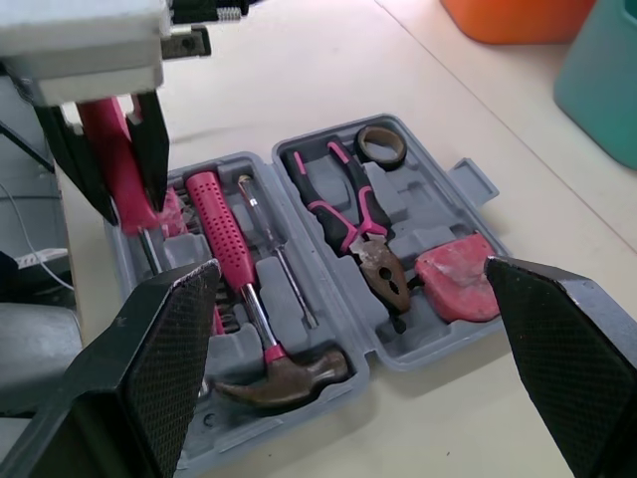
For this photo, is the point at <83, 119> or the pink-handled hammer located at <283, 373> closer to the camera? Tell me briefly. The point at <83, 119> sits closer.
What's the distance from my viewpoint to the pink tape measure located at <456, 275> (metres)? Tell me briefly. About 0.257 m from the camera.
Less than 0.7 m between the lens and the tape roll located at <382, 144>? Yes.
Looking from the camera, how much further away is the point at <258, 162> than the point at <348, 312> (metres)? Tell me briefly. My estimate is 0.063 m.
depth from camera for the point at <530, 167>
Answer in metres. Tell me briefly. Roughly 0.343 m from the viewpoint.
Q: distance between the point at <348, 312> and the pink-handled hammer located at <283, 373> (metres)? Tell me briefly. About 0.054 m apart.
